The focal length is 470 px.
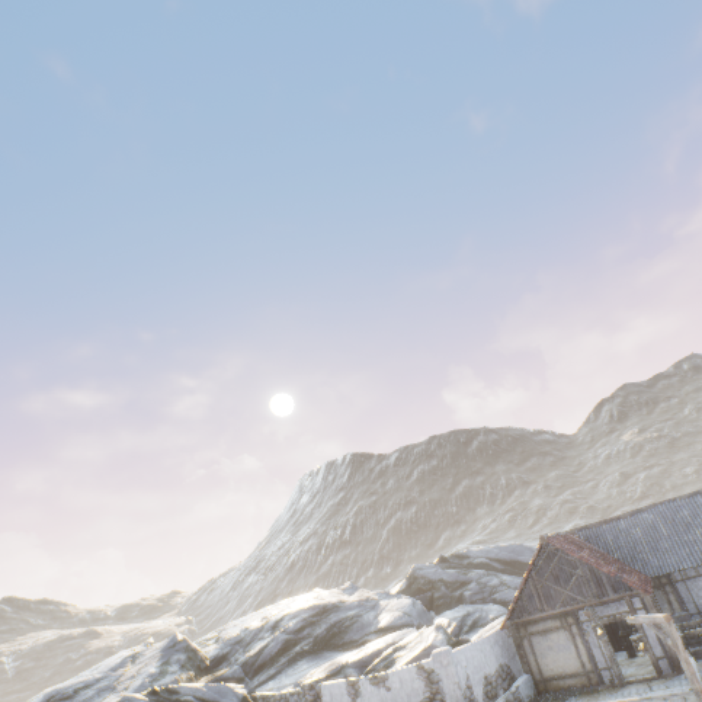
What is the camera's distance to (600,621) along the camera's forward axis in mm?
16914

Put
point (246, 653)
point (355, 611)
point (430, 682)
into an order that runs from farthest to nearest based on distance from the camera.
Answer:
1. point (355, 611)
2. point (246, 653)
3. point (430, 682)

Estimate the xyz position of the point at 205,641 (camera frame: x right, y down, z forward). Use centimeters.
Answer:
(-1000, 2067, 3147)

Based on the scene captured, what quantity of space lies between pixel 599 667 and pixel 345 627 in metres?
17.0

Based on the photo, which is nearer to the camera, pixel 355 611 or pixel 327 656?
pixel 327 656

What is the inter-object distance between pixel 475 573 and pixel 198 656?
21.5 m

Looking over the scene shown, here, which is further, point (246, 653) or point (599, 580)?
point (246, 653)

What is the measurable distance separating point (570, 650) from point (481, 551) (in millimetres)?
22650

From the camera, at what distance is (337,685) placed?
17172mm

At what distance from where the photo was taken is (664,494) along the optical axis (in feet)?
225

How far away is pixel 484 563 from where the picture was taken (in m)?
37.2

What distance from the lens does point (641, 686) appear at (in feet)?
49.7

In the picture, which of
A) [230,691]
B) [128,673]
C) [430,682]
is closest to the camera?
[430,682]

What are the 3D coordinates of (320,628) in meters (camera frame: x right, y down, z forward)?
(-1.85, 18.09, 28.28)

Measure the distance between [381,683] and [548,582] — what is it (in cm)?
801

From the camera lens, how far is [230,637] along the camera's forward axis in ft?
96.6

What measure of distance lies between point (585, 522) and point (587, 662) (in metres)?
61.3

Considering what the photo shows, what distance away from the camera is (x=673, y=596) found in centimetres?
1979

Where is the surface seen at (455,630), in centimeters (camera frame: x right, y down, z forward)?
(674, 1805, 2733)

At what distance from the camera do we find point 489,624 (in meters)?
27.3

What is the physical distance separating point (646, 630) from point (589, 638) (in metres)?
2.17

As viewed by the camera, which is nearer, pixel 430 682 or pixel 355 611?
pixel 430 682

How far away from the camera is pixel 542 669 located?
57.3 ft
